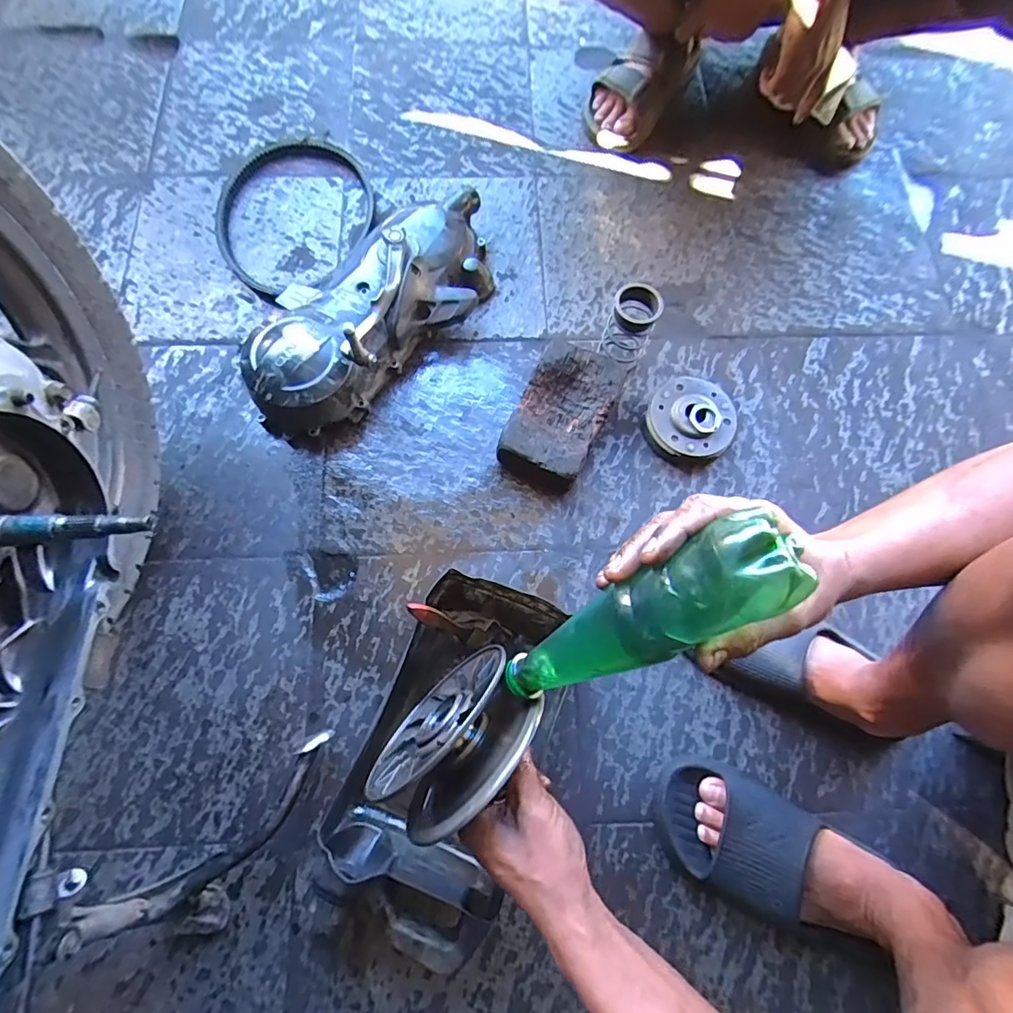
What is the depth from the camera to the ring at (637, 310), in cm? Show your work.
Opposite edges: (612, 307), (663, 307)
Physical size across the view ≈ 6.1 cm
Apparent size = 663 - 612 = 51 px
Focal length ≈ 500 px
Distance = focal length * physical size / apparent size = 500 * 6.1 / 51 = 59.8 cm
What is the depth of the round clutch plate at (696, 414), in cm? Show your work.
Opposite edges: (644, 418), (737, 418)
Physical size across the view ≈ 12.2 cm
Apparent size = 737 - 644 = 93 px
Distance = focal length * physical size / apparent size = 500 * 12.2 / 93 = 65.6 cm
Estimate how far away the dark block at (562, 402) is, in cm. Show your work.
Opposite edges: (594, 350), (531, 469)
Physical size across the view ≈ 17.1 cm
Apparent size = sqrt((594 - 531)^2 + (469 - 350)^2) = 135 px
Distance = focal length * physical size / apparent size = 500 * 17.1 / 135 = 63.3 cm
